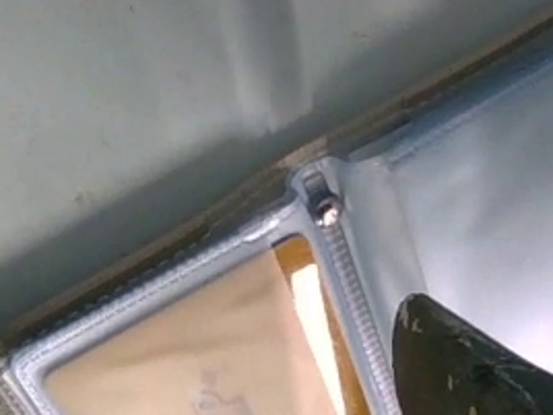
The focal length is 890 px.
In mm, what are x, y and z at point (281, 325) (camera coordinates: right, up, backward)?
(1, -22, -171)

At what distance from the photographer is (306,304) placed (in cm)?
17.1

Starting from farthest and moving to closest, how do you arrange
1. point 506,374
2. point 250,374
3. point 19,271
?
1. point 250,374
2. point 19,271
3. point 506,374

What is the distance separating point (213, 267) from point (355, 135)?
3.8 centimetres

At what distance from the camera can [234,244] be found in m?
0.16

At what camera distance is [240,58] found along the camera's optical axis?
153mm

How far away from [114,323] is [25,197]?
2.7cm

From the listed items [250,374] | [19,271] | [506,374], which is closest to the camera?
[506,374]

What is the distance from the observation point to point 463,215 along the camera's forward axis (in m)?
0.18

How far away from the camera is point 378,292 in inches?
7.01

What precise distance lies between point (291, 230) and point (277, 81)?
0.088ft

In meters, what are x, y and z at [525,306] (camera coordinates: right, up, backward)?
(0.054, -0.022, -0.202)

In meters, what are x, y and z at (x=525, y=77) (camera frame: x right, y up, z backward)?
(0.046, 0.024, -0.170)

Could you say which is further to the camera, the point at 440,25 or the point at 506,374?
the point at 440,25

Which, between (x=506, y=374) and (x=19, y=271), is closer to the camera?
(x=506, y=374)

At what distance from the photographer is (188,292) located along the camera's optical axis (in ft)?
0.52

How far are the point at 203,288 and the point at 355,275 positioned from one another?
3.2 centimetres

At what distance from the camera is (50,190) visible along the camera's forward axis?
0.15 metres

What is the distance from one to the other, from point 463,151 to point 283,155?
0.03 metres

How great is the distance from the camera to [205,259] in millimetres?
155

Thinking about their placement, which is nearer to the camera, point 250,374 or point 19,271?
point 19,271

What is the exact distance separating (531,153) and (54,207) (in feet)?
0.31

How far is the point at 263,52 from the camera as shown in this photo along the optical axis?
0.15m
